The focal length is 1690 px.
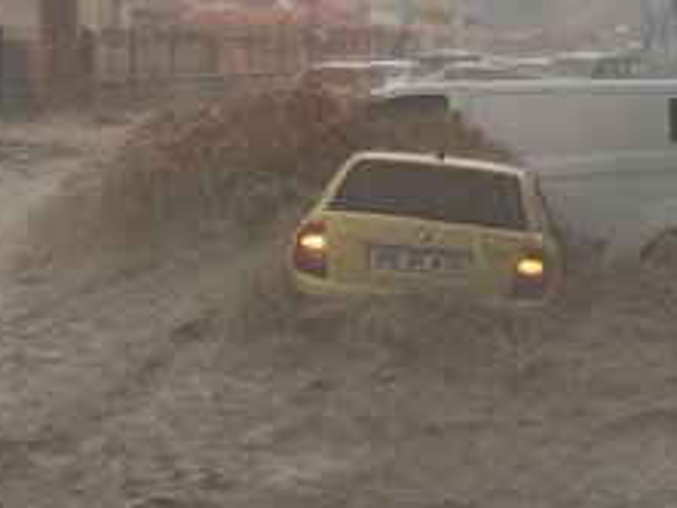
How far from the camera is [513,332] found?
9409 millimetres

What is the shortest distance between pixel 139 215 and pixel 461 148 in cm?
325

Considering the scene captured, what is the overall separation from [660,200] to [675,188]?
142 millimetres

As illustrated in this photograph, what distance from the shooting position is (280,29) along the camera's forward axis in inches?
1893

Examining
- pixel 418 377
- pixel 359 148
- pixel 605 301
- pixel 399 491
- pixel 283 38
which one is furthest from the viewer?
pixel 283 38

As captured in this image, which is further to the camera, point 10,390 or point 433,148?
point 433,148

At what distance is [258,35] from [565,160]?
3363cm

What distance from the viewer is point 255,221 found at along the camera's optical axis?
42.9 feet

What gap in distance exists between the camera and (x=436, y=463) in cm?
771

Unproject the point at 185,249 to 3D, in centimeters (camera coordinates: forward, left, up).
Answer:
(1320, 118, 4)

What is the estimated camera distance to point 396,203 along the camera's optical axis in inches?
376

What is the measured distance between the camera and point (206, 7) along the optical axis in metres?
62.0

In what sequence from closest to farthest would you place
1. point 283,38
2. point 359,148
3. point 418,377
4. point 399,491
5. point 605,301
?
point 399,491 → point 418,377 → point 605,301 → point 359,148 → point 283,38

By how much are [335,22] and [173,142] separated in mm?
43746

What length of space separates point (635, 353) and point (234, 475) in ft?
10.0

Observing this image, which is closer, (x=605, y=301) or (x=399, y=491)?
(x=399, y=491)

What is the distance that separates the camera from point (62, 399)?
9.31 m

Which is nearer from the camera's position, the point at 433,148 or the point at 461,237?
the point at 461,237

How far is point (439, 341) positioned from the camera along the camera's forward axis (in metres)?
9.28

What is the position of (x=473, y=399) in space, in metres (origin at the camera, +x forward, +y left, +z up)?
(8.77, -0.70, -0.75)

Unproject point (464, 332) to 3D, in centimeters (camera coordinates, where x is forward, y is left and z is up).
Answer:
(935, -70, -43)

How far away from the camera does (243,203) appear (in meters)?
13.1

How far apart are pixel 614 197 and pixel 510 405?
11.3ft
